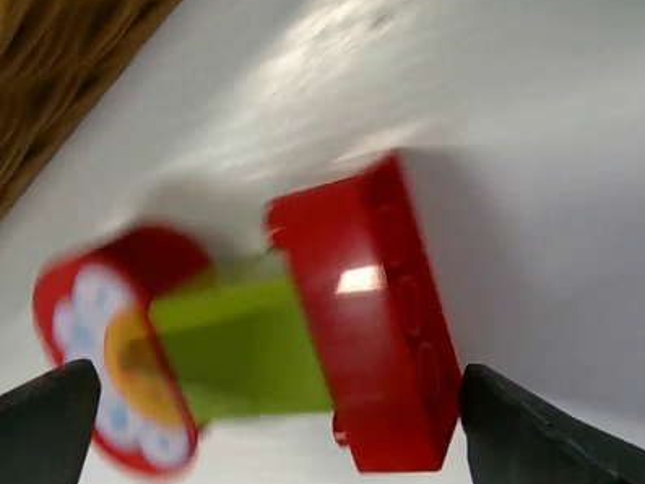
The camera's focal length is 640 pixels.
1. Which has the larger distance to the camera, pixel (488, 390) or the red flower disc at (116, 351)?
red flower disc at (116, 351)
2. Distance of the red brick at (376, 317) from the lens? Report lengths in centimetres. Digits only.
12.1
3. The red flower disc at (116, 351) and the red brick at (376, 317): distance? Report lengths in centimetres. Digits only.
6.9
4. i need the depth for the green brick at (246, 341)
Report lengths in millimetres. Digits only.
137
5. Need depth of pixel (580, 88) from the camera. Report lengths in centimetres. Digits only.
12.9
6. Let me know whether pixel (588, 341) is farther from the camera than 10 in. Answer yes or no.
No
